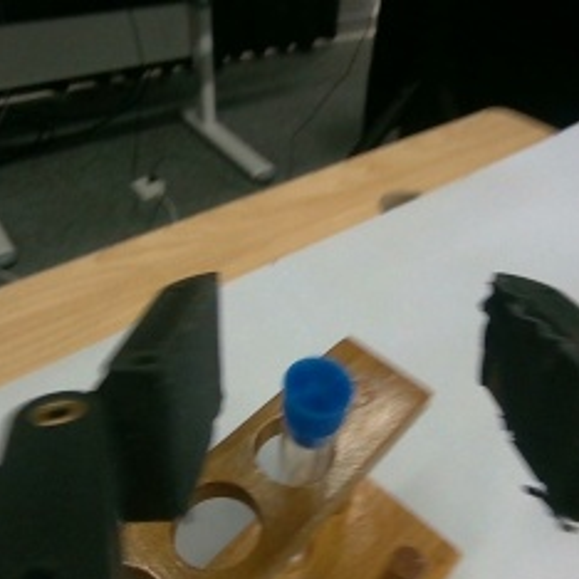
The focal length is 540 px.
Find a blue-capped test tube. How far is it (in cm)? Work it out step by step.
Position in the image: (317, 382)
Opposite edges: (286, 419), (343, 422)
Span in the image = sqrt((343 - 286)**2 + (422 - 419)**2) = 57 px
Physical span ~ 1.3 cm
Distance = focal length * physical span / span in the image = 540 * 1.3 / 57 = 12.3 cm
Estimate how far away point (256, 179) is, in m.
1.575
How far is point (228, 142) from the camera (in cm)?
166.5
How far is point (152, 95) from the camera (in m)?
1.973
